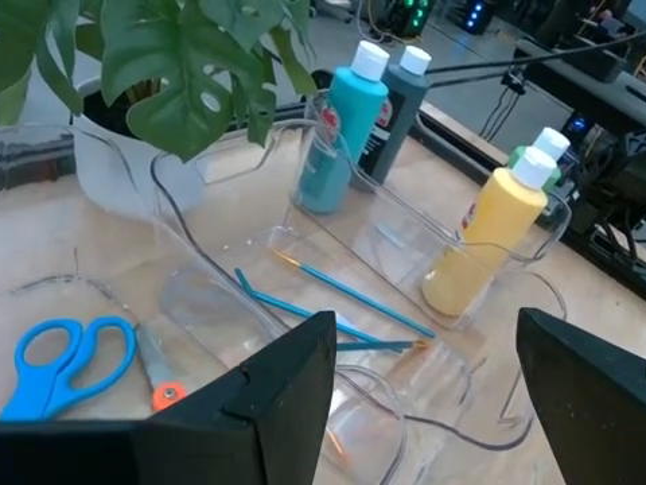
- fingertip-to-orange-handled scissors seen at 166,384 distance: 21.8 cm
- fingertip offset to the blue scissors seen at 46,395: 18.5 cm left, then 9.3 cm down, then 8.7 cm forward
